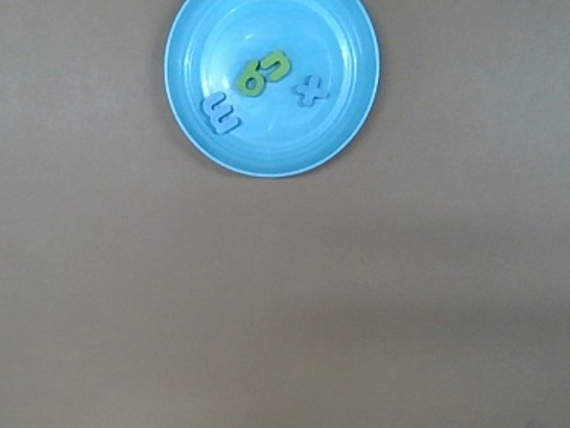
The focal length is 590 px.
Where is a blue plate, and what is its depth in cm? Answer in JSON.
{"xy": [273, 52], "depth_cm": 56.2}
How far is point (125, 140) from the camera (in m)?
0.590
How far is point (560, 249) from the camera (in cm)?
59.4
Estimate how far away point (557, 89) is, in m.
0.566
